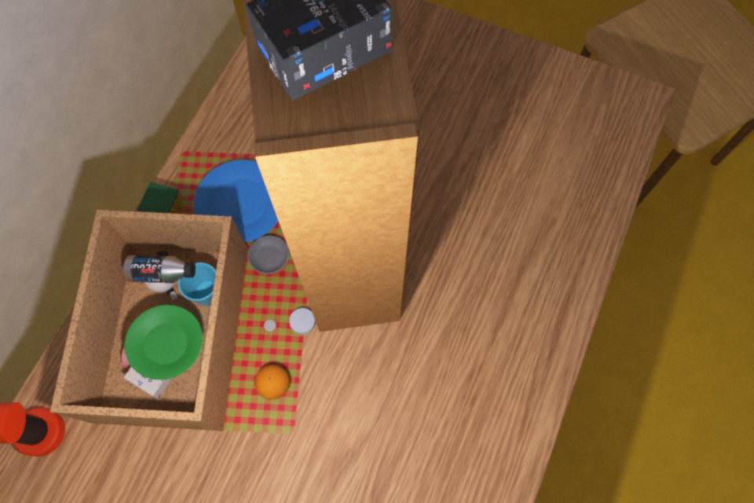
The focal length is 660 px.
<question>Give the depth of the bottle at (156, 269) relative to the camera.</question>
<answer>Looks like 126cm.</answer>
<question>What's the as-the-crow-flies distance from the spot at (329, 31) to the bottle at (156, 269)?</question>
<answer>Just about 77cm.</answer>
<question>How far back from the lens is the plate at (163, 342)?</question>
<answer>About 124cm from the camera.</answer>
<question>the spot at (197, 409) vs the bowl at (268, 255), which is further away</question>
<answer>The bowl at (268, 255) is farther.</answer>
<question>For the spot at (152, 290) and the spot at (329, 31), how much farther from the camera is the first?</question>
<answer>Estimated 69cm.</answer>
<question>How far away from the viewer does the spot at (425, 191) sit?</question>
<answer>146cm from the camera.</answer>
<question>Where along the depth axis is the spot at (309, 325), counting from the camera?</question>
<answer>Its depth is about 133cm.</answer>
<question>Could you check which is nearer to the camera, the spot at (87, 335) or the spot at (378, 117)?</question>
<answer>Pretty sure it's the spot at (378, 117).</answer>
